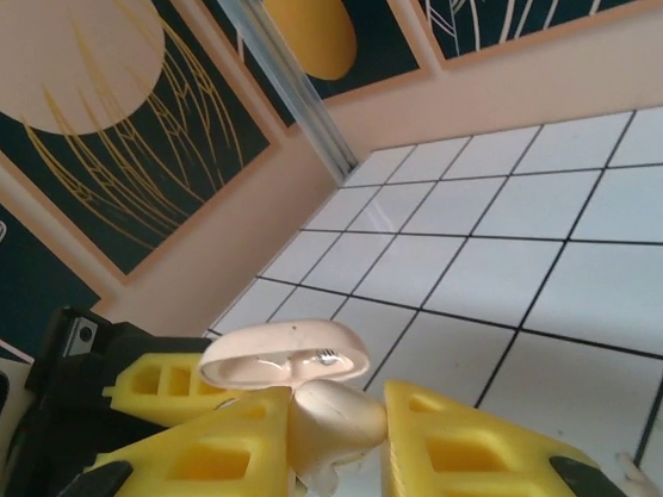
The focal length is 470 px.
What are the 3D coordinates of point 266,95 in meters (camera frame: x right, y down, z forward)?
(-0.107, -0.252, 0.769)

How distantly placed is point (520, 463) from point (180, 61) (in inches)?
28.70

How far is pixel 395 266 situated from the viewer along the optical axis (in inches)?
20.33

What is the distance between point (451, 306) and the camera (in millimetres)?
423

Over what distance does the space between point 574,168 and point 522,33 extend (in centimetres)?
16.2

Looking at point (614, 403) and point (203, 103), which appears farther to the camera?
point (203, 103)

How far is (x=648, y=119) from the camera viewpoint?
18.41 inches

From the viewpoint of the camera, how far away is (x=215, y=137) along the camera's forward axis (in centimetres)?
71.9

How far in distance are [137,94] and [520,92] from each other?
1.654 feet

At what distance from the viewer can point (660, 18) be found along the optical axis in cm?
42.3

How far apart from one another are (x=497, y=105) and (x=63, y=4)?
0.566m

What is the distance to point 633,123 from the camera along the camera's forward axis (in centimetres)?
47.6

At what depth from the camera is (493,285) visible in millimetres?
414

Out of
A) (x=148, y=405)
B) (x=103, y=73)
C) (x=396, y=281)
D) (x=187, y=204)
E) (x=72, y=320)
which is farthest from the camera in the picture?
(x=187, y=204)

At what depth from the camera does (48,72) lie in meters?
0.576

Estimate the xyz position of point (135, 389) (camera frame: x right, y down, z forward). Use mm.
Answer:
(-66, 48, 159)

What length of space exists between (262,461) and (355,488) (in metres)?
0.309

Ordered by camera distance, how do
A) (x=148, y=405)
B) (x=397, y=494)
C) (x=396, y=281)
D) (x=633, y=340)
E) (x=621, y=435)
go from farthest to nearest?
(x=396, y=281) > (x=633, y=340) > (x=621, y=435) > (x=148, y=405) > (x=397, y=494)

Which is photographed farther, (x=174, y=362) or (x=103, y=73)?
(x=103, y=73)

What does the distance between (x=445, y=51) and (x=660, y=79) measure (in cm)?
23.3

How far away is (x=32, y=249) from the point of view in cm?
57.7

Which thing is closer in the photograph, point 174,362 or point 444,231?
point 174,362

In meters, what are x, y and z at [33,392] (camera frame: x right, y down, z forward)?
(-0.110, 0.053, 0.172)
